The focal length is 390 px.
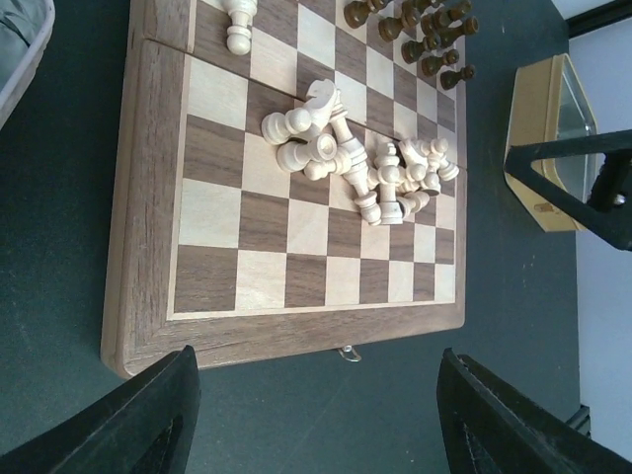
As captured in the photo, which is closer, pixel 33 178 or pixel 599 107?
pixel 33 178

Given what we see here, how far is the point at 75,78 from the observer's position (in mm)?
167

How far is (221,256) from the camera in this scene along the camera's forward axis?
7.26 inches

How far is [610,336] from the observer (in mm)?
683

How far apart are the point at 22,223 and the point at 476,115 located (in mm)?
427

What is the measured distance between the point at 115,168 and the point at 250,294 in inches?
3.41

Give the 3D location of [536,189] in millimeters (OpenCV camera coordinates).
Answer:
(137, -32, 240)

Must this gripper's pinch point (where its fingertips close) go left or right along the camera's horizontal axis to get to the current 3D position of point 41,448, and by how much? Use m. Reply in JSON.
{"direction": "left", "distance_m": 0.038}

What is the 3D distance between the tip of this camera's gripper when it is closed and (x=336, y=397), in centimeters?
18.9

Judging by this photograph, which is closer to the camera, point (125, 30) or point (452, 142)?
point (125, 30)

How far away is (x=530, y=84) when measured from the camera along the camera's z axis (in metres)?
0.497

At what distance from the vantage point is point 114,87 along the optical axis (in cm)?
17.7

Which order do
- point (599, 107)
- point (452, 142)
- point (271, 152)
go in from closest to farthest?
point (271, 152) → point (452, 142) → point (599, 107)

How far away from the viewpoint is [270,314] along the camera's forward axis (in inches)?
7.97

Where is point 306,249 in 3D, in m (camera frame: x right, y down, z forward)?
(-0.006, 0.005, 0.221)

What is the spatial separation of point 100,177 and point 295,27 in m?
0.135

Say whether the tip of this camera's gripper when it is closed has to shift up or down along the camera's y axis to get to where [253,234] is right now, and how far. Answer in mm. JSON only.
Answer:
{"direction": "up", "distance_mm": 36}

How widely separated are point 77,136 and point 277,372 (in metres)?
0.164

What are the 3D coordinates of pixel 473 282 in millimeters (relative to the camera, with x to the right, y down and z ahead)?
(166, 46, 411)

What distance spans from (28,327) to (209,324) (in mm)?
71

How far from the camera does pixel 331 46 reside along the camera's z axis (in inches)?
9.43

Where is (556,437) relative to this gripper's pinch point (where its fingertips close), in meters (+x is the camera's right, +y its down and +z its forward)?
(0.034, -0.004, -0.040)

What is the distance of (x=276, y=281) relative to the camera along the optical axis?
0.674 ft

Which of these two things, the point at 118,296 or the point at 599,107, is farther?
the point at 599,107

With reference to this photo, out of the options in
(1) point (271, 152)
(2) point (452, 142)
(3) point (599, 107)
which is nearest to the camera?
(1) point (271, 152)

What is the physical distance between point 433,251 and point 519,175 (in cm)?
9.2

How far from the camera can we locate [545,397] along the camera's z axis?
55.4cm
